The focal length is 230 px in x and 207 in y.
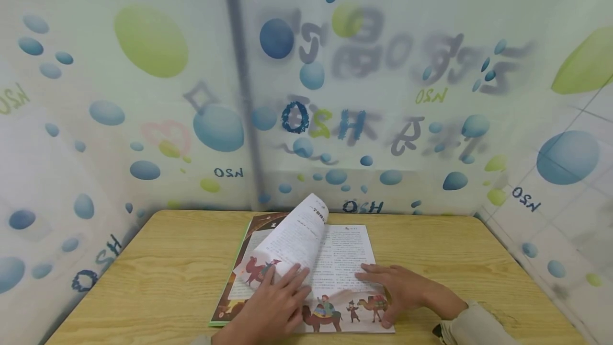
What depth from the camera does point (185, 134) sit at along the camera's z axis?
1.792ft

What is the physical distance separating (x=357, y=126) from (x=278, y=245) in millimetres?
350

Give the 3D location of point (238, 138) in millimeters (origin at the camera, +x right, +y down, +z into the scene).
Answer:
(-178, -89, 554)

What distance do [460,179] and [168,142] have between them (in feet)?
2.49

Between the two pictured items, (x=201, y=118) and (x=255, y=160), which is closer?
(x=201, y=118)

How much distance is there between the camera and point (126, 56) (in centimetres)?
43.8

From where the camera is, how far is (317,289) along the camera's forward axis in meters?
0.49

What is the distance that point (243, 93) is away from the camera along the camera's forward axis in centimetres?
48.6

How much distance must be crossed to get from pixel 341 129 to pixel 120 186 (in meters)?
0.58

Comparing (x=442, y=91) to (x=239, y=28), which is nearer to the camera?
(x=239, y=28)

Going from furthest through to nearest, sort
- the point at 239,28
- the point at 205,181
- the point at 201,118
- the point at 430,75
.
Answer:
the point at 205,181 → the point at 201,118 → the point at 430,75 → the point at 239,28

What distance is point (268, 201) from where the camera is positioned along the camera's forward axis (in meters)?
0.70

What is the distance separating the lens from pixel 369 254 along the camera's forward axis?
0.58m

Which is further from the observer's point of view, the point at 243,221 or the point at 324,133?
the point at 243,221

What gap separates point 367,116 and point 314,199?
27.2cm

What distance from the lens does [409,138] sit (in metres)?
0.55

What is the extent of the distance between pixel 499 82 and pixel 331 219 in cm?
53.9

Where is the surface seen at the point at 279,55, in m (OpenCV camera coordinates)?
(-0.063, -0.257, 0.450)

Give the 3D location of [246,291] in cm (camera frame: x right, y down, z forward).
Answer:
(-13.1, 26.8, 46.0)

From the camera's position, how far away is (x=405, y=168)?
601 millimetres

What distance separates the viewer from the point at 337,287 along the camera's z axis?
1.641 feet

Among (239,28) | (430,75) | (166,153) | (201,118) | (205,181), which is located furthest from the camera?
(205,181)

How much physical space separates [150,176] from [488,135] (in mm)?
870
